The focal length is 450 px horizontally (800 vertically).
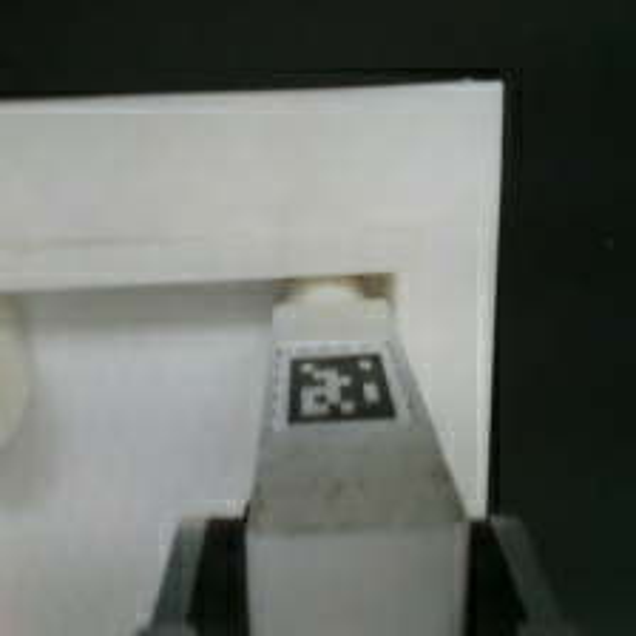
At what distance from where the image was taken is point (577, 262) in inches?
5.94

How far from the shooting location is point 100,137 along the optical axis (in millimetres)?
115

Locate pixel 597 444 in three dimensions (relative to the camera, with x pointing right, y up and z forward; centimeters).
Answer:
(9.8, -2.6, 16.1)

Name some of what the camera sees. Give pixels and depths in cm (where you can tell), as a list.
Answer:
- leg (342, 427)
- black table (569, 313): 15.3 cm
- small rounded raised boss (336, 296): 11.4 cm
- panel (171, 200): 11.8 cm

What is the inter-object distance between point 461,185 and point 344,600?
77 mm

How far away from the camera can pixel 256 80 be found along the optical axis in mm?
140

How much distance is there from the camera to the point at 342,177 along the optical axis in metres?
0.117

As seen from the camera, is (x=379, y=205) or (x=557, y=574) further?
(x=557, y=574)

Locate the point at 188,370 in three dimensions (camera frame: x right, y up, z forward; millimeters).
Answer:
(-45, -11, 152)

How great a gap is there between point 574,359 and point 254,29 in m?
0.124

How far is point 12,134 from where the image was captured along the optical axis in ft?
0.377

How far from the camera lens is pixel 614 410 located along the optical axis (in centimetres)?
15.9

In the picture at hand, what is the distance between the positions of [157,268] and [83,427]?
0.059 metres

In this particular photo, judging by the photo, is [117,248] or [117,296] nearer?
[117,248]

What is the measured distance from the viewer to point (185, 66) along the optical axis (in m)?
0.139

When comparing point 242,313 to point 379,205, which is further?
point 242,313

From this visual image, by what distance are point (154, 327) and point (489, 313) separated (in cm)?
10.5

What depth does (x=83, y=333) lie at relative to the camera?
149 mm
